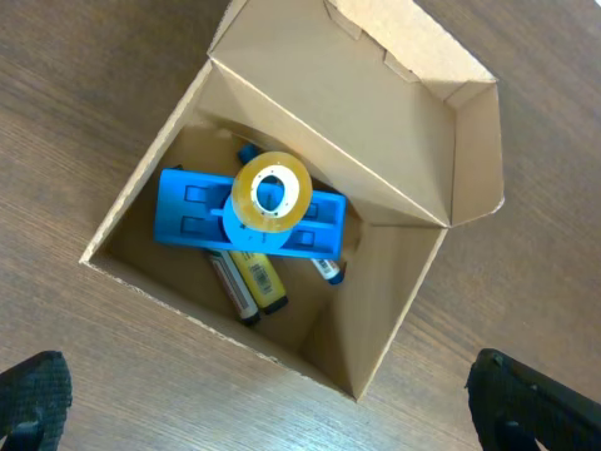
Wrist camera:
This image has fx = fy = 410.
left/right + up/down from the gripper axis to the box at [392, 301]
right by 82 mm; down by 99 mm
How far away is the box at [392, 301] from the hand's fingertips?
205 mm
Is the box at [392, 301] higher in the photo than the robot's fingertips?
yes
